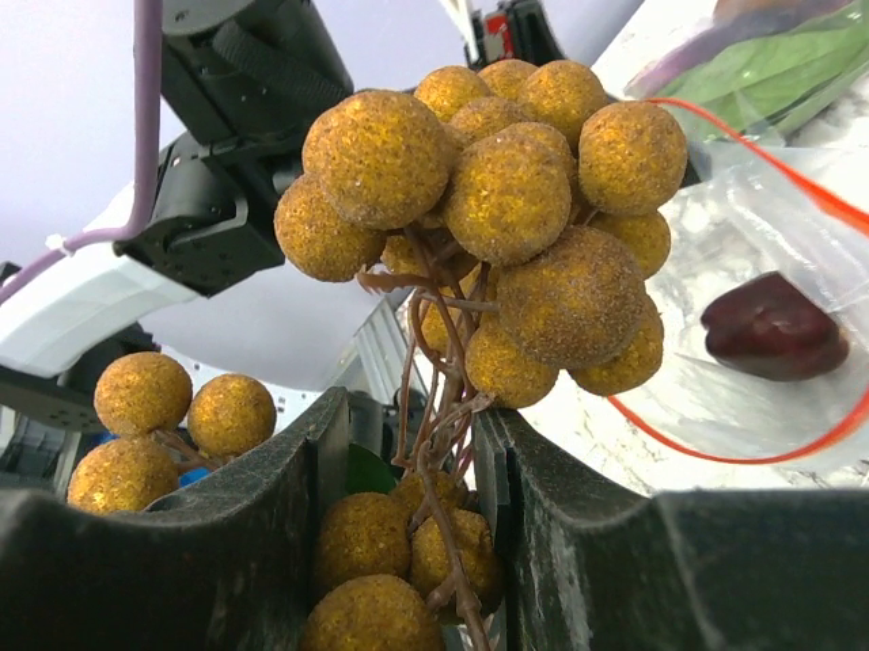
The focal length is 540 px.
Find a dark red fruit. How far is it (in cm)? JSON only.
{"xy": [767, 332], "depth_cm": 33.7}
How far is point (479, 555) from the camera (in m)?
0.10
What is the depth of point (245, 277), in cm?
29.2
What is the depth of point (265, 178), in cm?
24.9
